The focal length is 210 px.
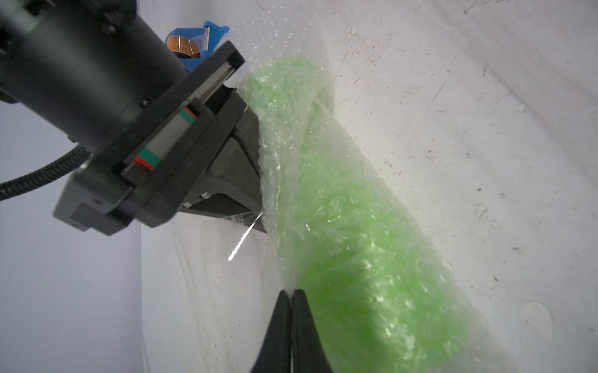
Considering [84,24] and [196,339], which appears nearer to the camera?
[84,24]

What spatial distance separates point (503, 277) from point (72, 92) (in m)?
0.226

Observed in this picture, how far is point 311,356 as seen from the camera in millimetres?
60

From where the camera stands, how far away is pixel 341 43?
0.187 m

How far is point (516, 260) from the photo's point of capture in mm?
117

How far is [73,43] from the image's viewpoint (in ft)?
0.250

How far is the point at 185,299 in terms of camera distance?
35.3cm

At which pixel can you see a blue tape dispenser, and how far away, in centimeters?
[193,39], 27.1 centimeters

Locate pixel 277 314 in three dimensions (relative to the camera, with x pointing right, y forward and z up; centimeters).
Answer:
(-0.7, 7.7, -4.5)

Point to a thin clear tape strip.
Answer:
(241, 240)

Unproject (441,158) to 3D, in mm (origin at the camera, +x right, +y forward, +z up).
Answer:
(98, 140, 16)

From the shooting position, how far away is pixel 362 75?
0.573 feet

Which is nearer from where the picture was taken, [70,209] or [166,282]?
[70,209]

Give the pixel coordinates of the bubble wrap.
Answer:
(278,167)

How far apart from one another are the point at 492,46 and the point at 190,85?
0.172 metres

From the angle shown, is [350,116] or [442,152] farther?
[350,116]

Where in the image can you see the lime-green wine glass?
(348, 226)

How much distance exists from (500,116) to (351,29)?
0.422 ft

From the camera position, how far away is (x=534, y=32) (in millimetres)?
116

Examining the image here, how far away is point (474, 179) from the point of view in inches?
5.09
